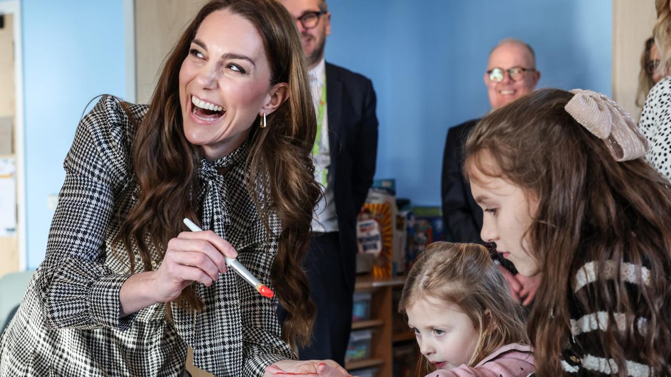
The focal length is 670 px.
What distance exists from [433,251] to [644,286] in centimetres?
67

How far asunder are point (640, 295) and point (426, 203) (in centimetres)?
293

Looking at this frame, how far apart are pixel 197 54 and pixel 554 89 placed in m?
0.69

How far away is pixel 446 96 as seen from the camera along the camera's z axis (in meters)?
3.60

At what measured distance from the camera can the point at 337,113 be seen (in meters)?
2.56

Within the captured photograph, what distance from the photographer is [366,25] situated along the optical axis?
3.85 metres

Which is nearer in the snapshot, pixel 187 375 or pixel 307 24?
pixel 187 375

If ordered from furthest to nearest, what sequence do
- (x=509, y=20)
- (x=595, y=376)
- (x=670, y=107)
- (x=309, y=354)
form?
(x=509, y=20) → (x=309, y=354) → (x=670, y=107) → (x=595, y=376)

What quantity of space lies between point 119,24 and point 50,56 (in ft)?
1.62

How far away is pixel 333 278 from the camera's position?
95.7 inches

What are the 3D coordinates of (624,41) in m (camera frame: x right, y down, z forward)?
(0.98, -0.50, 2.27)

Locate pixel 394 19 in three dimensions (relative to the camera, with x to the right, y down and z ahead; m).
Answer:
(0.35, -0.99, 3.87)

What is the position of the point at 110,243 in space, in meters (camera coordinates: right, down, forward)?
(-0.42, 0.10, 1.26)

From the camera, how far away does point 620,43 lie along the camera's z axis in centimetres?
227

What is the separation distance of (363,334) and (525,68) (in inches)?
56.1

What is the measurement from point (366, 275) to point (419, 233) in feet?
1.20

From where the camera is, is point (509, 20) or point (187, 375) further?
point (509, 20)

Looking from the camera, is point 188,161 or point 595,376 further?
point 188,161

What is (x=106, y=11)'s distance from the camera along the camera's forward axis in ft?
11.2

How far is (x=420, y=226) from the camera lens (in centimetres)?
346

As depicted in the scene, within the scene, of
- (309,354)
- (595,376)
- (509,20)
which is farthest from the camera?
(509,20)

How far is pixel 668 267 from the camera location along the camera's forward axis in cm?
79

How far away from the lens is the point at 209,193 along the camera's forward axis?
1298 millimetres
